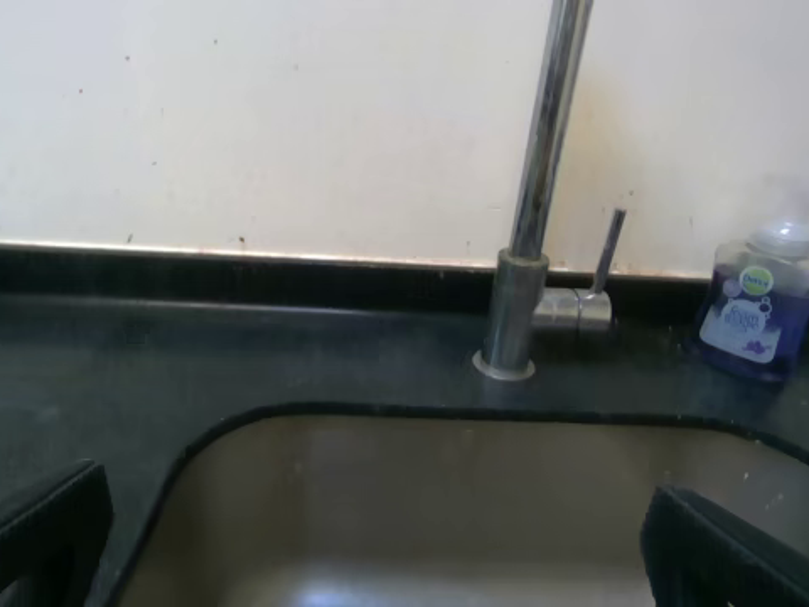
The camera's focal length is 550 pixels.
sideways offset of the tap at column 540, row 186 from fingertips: 0.104 meters to the right.
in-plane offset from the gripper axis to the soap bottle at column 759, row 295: 0.293 meters to the right, 0.117 meters down.
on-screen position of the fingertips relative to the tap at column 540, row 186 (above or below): Below.
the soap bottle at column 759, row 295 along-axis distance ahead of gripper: 0.317 meters.
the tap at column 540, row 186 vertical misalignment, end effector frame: 0.027 meters down.
